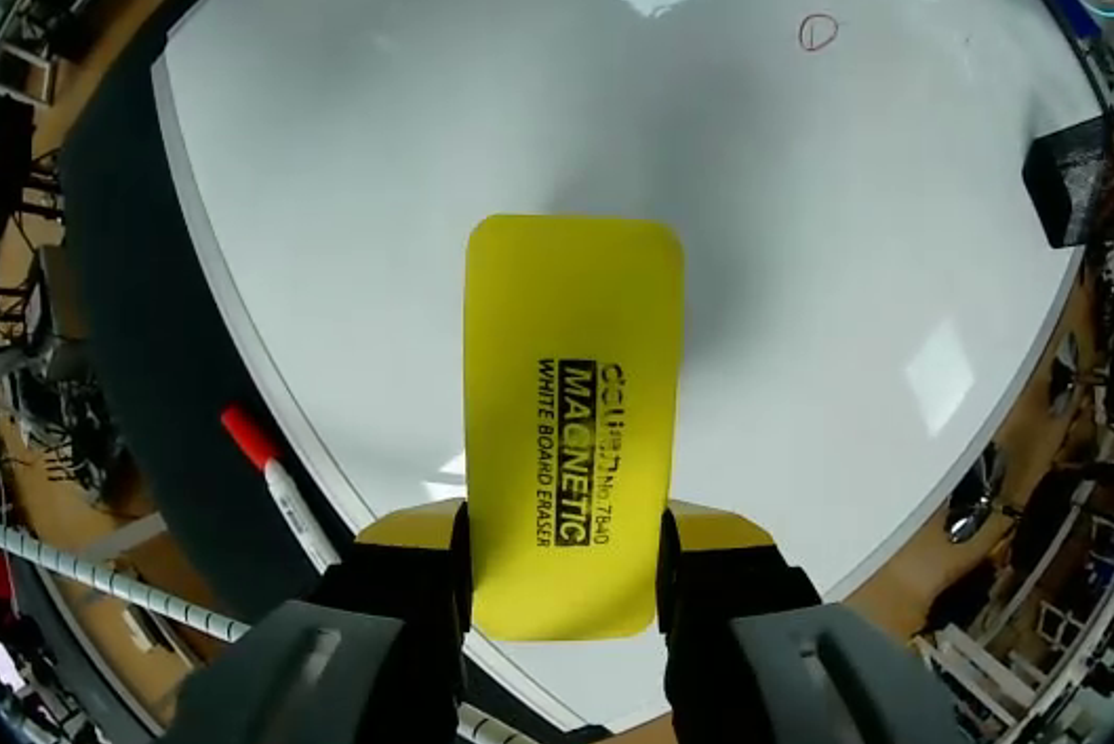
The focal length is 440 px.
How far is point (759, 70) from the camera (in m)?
0.184
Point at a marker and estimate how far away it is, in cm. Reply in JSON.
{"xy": [247, 435], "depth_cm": 18.2}
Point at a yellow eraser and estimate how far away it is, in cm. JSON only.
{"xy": [575, 298], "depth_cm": 9.3}
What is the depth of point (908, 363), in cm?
18.2
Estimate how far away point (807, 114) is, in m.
0.184
